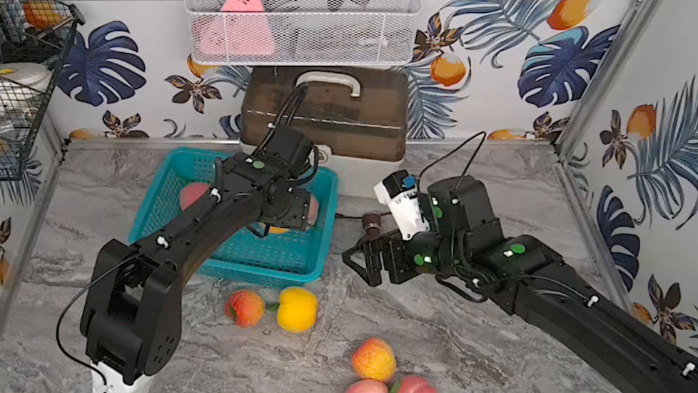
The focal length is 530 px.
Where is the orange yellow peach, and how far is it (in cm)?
(374, 359), 85.5 cm
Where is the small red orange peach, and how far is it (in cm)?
(245, 307), 91.7 cm
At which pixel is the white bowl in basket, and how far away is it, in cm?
(11, 92), 81.6 cm
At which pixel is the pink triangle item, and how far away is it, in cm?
(241, 28), 90.5 cm
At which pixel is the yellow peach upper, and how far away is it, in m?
(297, 309), 0.914 m
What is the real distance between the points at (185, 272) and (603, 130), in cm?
99.0
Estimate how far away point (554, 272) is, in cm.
56.3
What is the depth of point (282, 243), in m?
1.070
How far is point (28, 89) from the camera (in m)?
0.818
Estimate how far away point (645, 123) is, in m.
0.997
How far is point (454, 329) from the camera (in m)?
0.953
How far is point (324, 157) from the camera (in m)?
1.029
